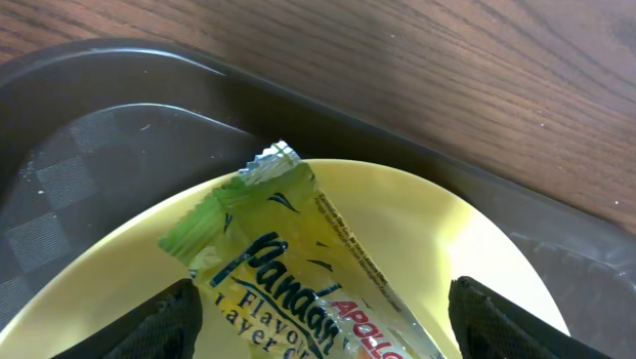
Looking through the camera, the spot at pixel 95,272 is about 0.079 meters away.
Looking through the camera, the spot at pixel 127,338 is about 0.063 meters away.
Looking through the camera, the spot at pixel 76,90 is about 0.097 meters away.
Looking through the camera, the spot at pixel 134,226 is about 0.081 meters away.
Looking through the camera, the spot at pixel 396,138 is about 0.135 meters away.
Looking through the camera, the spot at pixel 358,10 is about 0.143 meters away.
